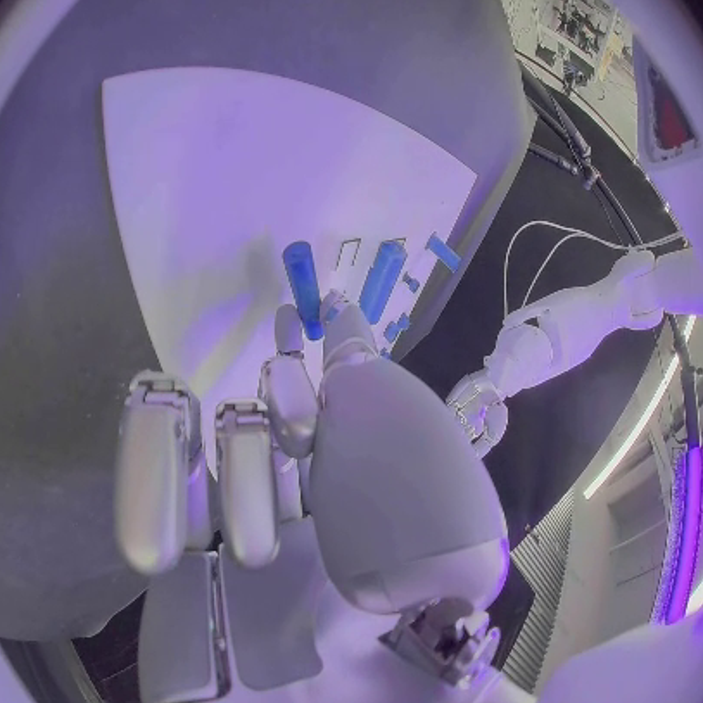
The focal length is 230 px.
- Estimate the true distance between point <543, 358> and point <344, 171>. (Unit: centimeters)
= 37.8
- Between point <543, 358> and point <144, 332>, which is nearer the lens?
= point <144, 332>
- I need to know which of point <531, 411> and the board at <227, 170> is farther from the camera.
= point <531, 411>
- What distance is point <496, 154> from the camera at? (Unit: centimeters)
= 29.9
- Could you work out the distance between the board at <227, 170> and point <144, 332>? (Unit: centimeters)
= 7.1
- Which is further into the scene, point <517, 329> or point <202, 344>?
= point <517, 329>
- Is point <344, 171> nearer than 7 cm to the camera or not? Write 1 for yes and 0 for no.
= 0
